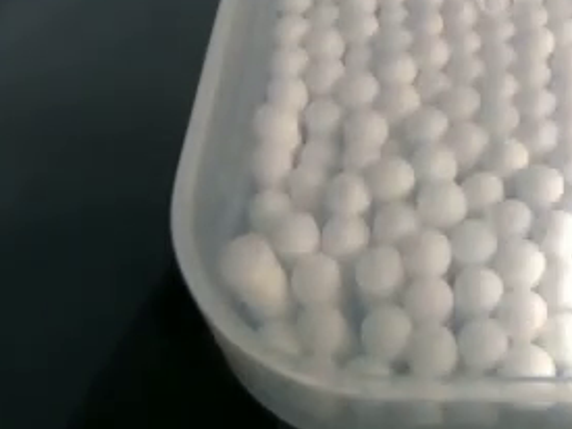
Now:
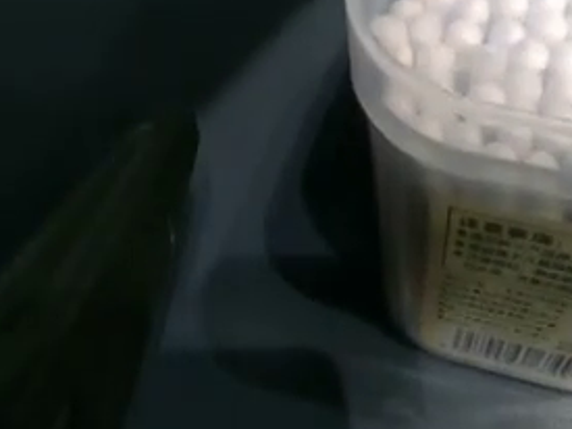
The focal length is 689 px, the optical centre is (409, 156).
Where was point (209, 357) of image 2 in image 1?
out of view
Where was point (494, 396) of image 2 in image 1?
out of view
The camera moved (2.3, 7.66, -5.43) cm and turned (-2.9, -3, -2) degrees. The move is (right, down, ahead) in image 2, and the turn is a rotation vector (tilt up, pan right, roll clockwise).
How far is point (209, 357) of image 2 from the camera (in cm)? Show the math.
Same point in image 1: out of view, so can't triangulate
Depth by eye ≈ 14.6 cm
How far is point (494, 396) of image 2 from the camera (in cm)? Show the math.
Same point in image 1: out of view, so can't triangulate
Depth by eye ≈ 14.1 cm
